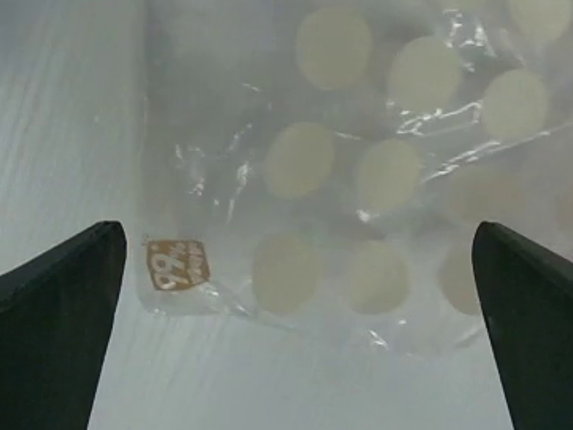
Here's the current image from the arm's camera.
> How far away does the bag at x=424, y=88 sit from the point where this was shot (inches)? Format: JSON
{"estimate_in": 9.9}
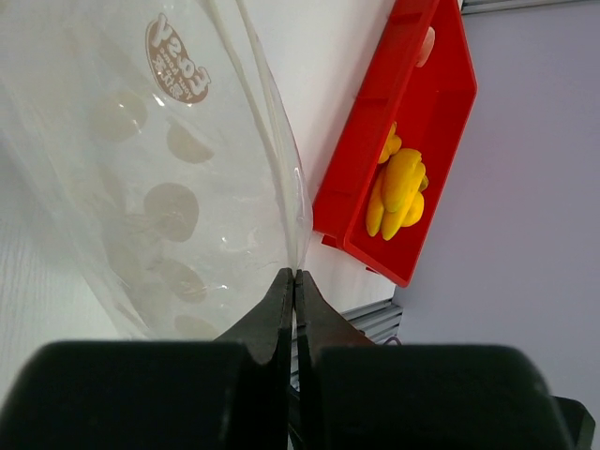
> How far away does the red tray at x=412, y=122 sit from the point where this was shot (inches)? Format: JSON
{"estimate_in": 27.9}
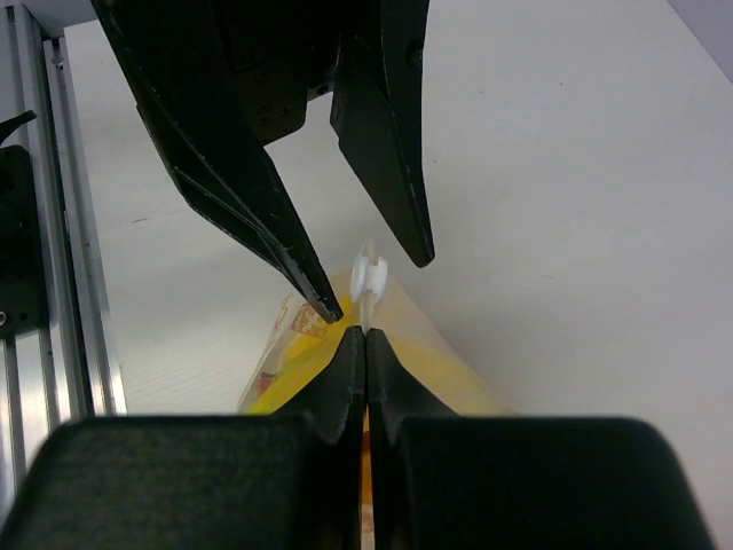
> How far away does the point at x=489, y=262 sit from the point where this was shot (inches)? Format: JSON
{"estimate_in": 16.8}
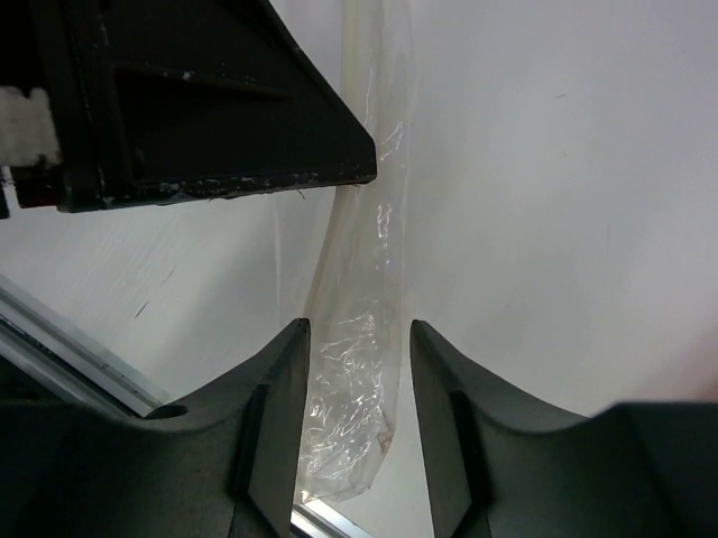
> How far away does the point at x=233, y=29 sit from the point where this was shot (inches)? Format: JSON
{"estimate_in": 4.0}
